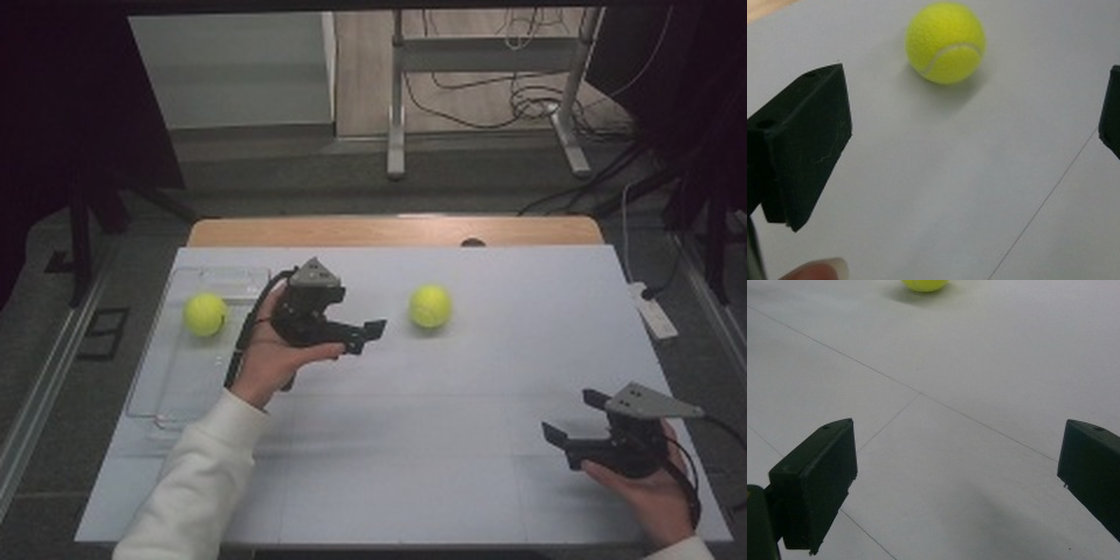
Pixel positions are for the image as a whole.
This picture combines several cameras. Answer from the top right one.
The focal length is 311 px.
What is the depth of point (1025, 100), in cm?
27.8
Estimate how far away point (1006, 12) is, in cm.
34.5
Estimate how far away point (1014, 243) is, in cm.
20.8
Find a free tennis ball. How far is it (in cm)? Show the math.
Pixel: (946, 43)
Opposite edges: (917, 71), (973, 14)
Span in the image = sqrt((973 - 917)**2 + (71 - 14)**2) = 80 px
Real span ~ 6.3 cm
Distance = focal length * real span / span in the image = 311 * 6.3 / 80 = 24.5 cm
